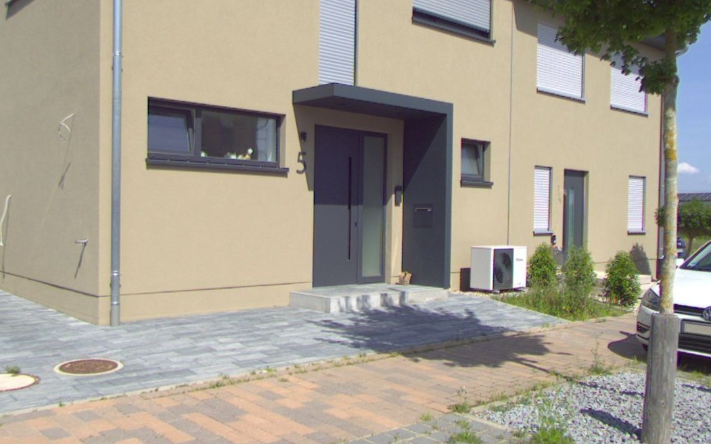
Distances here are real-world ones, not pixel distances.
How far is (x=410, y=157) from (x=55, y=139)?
18.4 ft

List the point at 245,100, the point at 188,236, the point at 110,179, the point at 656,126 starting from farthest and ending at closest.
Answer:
the point at 656,126, the point at 245,100, the point at 188,236, the point at 110,179

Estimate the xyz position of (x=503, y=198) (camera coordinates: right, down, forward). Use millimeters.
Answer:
(2840, -446, 13526)

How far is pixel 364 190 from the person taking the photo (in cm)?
1101

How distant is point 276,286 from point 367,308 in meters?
1.34

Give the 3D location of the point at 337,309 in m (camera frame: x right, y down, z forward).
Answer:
(-0.25, 1.15, 9.17)

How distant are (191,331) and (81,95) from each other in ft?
10.7

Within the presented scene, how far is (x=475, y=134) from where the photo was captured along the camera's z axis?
1287 centimetres

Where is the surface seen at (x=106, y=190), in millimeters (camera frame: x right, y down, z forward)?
(-2983, -364, 7772)

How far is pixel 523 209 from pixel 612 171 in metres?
3.73

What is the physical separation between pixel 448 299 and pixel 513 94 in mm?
4873

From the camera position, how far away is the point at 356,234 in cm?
1090

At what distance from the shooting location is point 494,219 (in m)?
13.3

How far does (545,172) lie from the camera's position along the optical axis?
48.0 feet

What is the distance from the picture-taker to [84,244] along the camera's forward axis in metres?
8.05

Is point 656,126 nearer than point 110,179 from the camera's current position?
No

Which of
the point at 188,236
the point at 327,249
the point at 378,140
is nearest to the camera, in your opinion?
the point at 188,236

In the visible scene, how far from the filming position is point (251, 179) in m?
9.26

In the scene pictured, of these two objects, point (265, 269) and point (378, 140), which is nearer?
point (265, 269)

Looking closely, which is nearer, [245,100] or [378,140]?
[245,100]

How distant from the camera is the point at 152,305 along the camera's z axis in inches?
324

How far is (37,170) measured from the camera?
9.34 meters

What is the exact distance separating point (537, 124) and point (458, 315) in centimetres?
612
